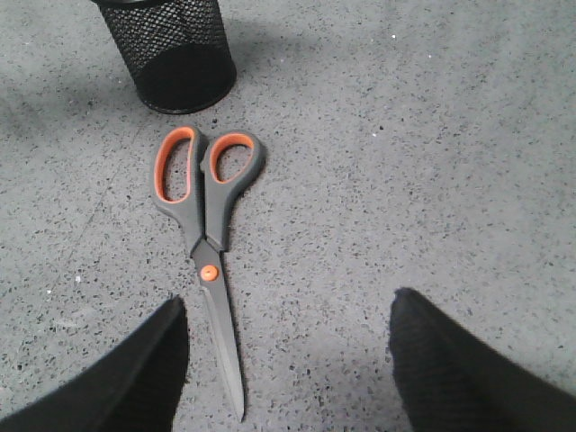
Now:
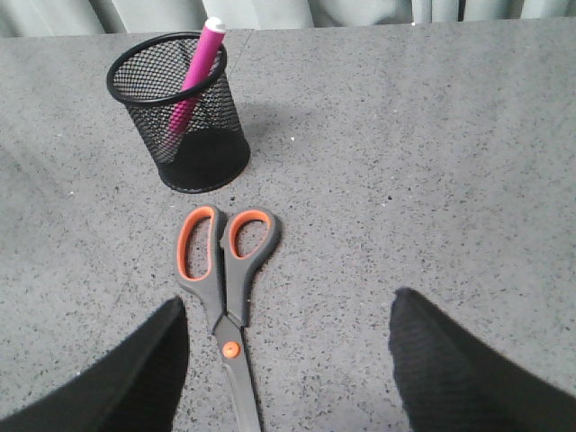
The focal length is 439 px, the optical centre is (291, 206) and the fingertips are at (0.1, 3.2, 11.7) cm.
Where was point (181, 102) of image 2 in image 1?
[161, 6]
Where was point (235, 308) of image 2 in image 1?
[214, 233]
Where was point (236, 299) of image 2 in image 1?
[215, 223]
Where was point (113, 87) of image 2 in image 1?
out of view
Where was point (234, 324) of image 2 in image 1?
[213, 248]
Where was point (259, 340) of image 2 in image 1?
[239, 265]
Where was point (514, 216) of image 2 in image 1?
[507, 151]
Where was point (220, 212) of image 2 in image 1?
[201, 135]
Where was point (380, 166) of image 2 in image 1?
[373, 94]
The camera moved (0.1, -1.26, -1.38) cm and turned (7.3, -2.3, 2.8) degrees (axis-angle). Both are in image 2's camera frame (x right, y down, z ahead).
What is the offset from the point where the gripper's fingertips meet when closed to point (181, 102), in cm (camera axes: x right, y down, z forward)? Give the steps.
Same point in image 1: (161, 6)
Lens distortion: small
Corrected for the turn = (161, 6) rotated by (-7.3, 2.3, -2.8) degrees = (178, 78)
Shift in y = 78 - 102 = -24 px
Pixels from centre = 78 - 206 = -128 px
Depth = (focal length * move down - pixels from centre * move ahead) / shift = (439 * (-1.26) - (-128) * (-1.38)) / (-24) = (-553.14 - 176.64) / (-24) = -729.78 / (-24) = 30.4 cm
Right of the camera = (x - centre x) * depth / focal length = (181 - 291) * 30.4 / 439 = -7.6 cm
Down from the camera = (y - centre y) * depth / focal length = (102 - 206) * 30.4 / 439 = -7.2 cm
From the fingertips = (right, down, depth) - fingertips = (-7.6, -7.2, 30.4) - (0.1, 3.2, 11.7) = (-7.7, -10.4, 18.7) cm
Between the fingers? no
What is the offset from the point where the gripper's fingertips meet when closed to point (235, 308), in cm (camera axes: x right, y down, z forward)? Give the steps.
Same point in image 1: (214, 233)
Lens distortion: small
Corrected for the turn = (214, 233) rotated by (-7.3, 2.3, -2.8) degrees = (234, 293)
Shift in y = 293 - 308 = -15 px
Pixels from centre = 293 - 206 = 87 px
Depth = (focal length * move down - pixels from centre * move ahead) / shift = (439 * (-1.26) - 87 * (-1.38)) / (-15) = (-553.14 - (-120.06)) / (-15) = -433.08 / (-15) = 28.9 cm
Right of the camera = (x - centre x) * depth / focal length = (235 - 291) * 28.9 / 439 = -3.7 cm
Down from the camera = (y - centre y) * depth / focal length = (308 - 206) * 28.9 / 439 = 6.7 cm
From the fingertips = (right, down, depth) - fingertips = (-3.7, 6.7, 28.9) - (0.1, 3.2, 11.7) = (-3.8, 3.5, 17.2) cm
Between the fingers? no
